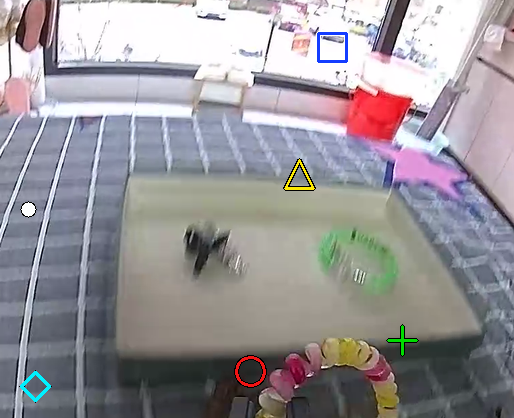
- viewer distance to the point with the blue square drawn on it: 215 cm
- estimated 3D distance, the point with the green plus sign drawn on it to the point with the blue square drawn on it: 214 cm
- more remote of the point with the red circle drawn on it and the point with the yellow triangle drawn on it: the point with the yellow triangle drawn on it
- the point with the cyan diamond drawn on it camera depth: 22 cm
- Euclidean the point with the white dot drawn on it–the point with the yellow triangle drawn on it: 31 cm
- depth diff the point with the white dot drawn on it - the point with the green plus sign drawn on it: 10 cm
